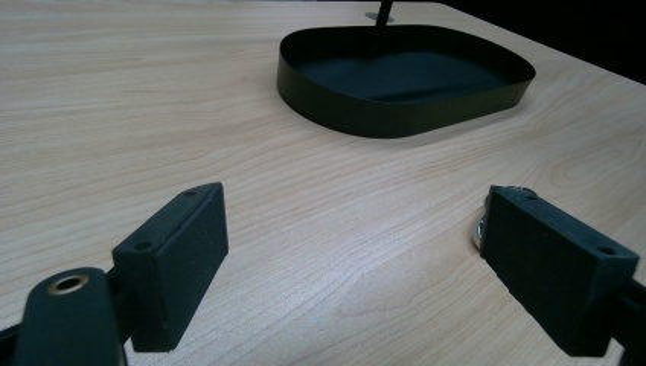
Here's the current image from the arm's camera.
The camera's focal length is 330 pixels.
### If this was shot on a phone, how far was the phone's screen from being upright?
About 41°.

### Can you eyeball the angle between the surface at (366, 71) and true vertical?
About 88°.

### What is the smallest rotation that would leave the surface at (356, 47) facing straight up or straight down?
About 79°.

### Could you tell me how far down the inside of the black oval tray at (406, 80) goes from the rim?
About 3cm.

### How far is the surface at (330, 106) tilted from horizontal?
About 88°.

